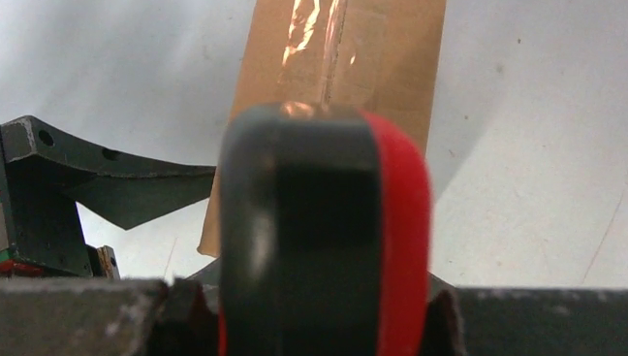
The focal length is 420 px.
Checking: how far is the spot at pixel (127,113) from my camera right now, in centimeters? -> 34.0
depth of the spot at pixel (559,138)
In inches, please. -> 12.0
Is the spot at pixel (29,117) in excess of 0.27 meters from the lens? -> No.
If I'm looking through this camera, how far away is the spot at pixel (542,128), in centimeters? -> 30.7
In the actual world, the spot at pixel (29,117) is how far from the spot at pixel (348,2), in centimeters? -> 15.4
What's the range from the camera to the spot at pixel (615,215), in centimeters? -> 29.3
